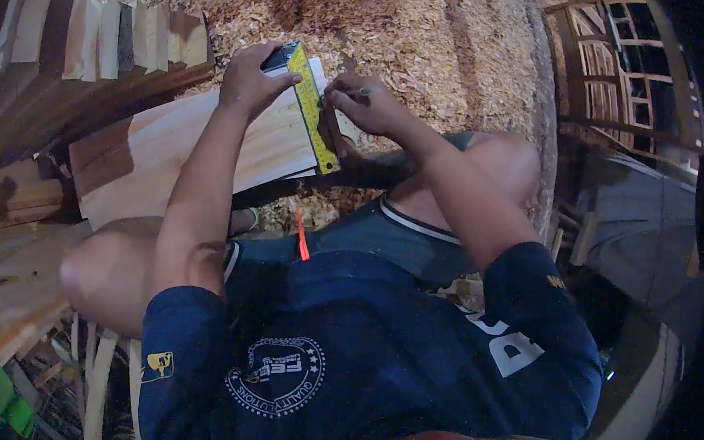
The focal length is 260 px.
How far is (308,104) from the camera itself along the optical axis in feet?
1.355

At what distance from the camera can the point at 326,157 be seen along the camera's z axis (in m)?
0.452

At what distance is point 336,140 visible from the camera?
0.449 m

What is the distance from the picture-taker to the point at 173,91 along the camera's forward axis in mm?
489

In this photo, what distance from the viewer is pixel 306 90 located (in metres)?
0.403

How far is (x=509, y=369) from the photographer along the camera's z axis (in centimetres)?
14.6

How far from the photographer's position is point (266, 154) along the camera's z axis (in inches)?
16.76

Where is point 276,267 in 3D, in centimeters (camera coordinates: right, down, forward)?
(-10.8, 6.9, 35.3)

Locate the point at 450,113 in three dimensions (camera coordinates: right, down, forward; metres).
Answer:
(0.298, -0.311, 0.672)

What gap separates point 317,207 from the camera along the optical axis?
64.3 centimetres

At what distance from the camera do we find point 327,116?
42.8cm
